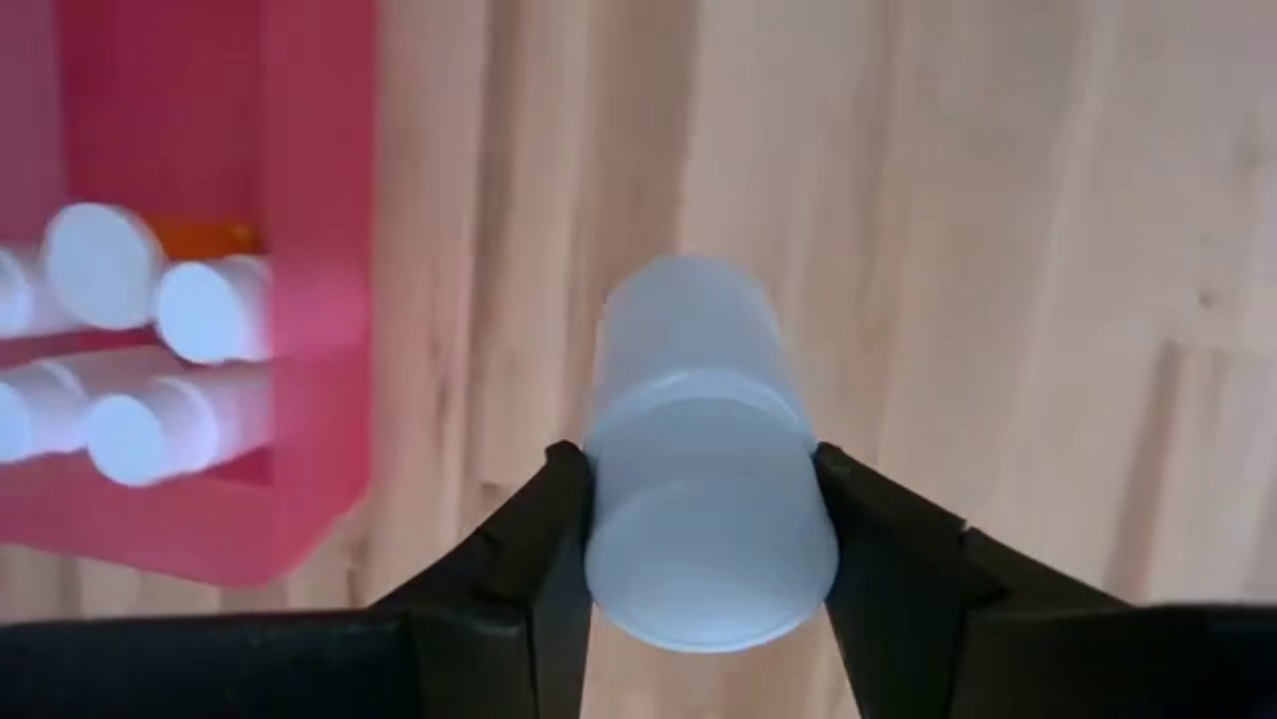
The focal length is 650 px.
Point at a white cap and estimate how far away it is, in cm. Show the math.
Position in the image: (104, 252)
Endpoints: (84, 323), (118, 208)
Apparent size = √((118 - 84)² + (323 - 208)²) = 120 px
Actual size ≈ 4.5 cm
Distance from the camera = focal length × actual size / apparent size = 650 × 4.5 / 120 = 24.4 cm
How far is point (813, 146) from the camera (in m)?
0.243
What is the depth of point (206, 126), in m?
0.294
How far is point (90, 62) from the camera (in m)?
0.300
